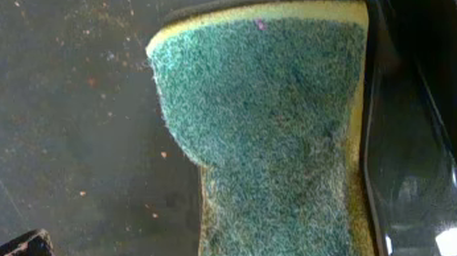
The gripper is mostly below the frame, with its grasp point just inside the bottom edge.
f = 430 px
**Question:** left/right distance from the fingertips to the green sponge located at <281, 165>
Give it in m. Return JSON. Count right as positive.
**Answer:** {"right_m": 0.006}

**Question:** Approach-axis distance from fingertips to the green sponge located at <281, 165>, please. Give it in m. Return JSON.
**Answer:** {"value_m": 0.018}

